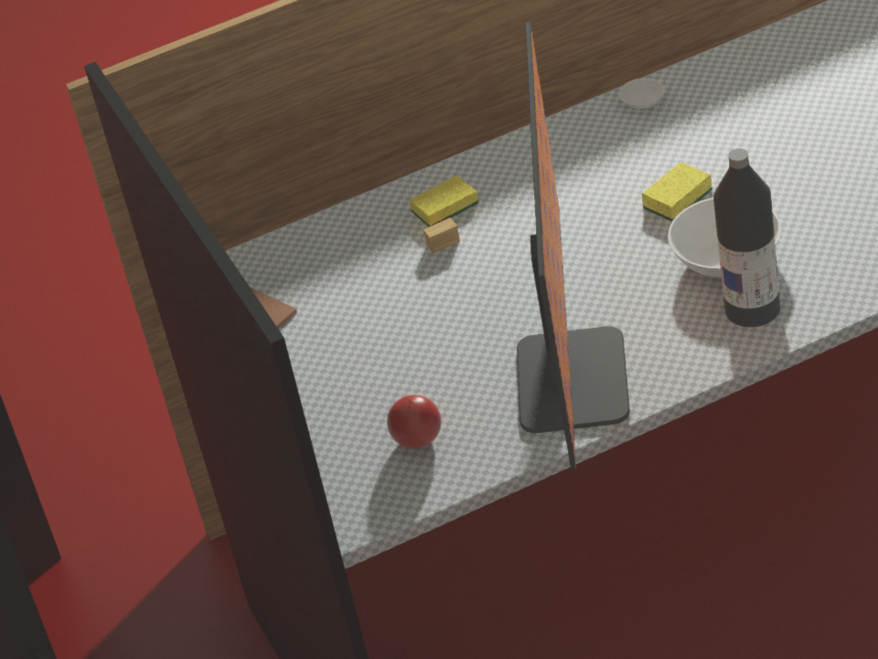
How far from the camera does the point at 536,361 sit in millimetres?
3868

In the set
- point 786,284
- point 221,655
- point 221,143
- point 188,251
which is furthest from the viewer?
point 221,655

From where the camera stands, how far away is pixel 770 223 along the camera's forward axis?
375.4 centimetres

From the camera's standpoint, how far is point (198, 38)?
13.846ft

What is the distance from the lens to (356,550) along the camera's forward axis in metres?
3.636

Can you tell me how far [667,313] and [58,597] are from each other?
5.085 feet

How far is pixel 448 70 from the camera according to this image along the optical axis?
4.492 meters

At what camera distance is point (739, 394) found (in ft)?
16.309

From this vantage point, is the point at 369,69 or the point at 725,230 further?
the point at 369,69

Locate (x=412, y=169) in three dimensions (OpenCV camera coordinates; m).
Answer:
(-0.049, -0.298, 4.586)

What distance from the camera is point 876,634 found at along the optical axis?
14.602ft

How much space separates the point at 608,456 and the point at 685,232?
97.4cm

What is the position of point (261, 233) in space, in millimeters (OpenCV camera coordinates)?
(-327, -176, 4516)

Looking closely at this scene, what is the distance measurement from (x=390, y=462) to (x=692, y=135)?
892 mm

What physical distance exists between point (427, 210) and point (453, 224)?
72 mm

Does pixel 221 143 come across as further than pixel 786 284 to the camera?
Yes

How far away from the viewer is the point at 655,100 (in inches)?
170.79
